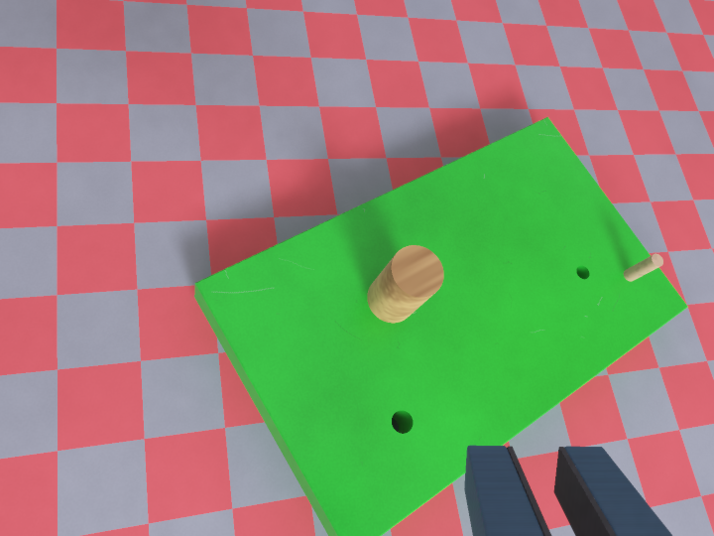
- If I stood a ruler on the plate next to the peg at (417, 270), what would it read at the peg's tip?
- about 3.1 cm
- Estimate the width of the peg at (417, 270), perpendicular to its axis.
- about 1.9 cm
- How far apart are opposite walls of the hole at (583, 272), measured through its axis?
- about 0.6 cm
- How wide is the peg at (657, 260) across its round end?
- about 0.6 cm
